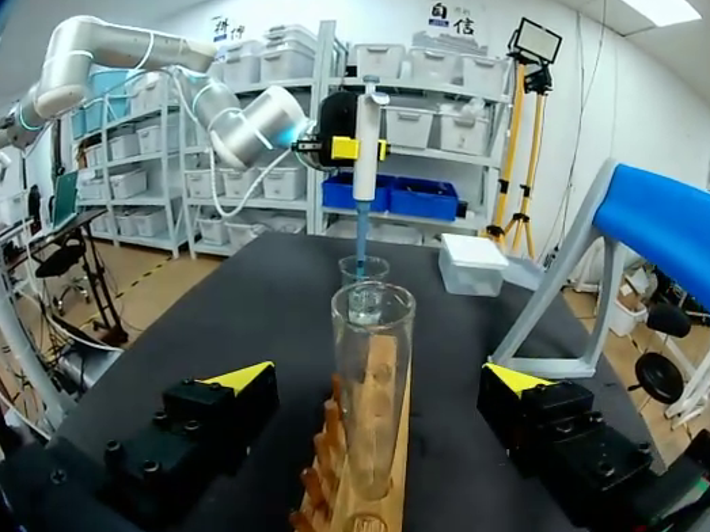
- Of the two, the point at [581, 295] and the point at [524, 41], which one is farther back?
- That's the point at [581, 295].
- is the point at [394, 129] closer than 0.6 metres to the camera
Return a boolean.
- False
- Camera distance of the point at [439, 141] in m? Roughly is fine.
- The point at [439, 141] sits about 1.6 metres away.
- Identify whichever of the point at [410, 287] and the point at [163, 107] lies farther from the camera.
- That would be the point at [163, 107].
